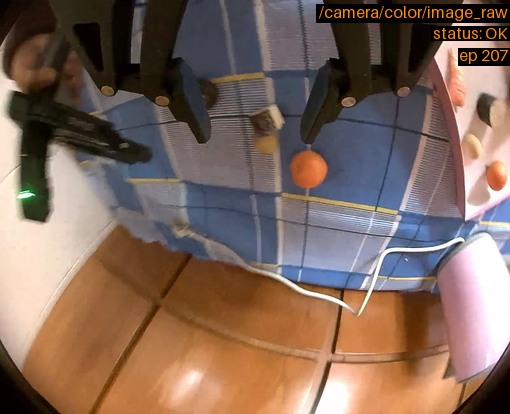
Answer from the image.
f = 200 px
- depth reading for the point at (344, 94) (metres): 0.068
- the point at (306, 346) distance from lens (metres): 0.276
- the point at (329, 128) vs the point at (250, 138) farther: point at (250, 138)
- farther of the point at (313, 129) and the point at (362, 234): point at (362, 234)
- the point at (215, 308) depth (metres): 0.361
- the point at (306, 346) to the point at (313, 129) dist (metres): 0.375
